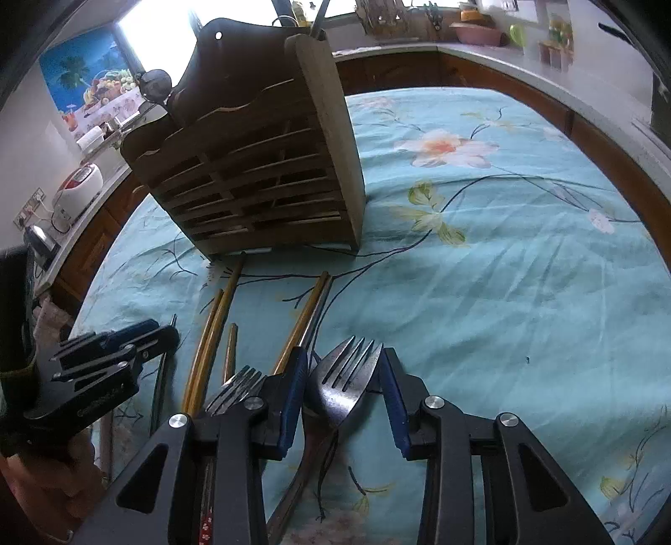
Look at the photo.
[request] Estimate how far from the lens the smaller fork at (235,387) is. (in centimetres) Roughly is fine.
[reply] 13
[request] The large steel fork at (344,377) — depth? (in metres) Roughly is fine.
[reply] 0.12
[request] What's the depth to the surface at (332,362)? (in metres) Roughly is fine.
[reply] 0.12
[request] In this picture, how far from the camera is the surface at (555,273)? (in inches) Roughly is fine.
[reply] 5
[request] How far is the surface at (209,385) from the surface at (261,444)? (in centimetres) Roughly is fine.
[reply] 10
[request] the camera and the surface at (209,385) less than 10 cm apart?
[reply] no
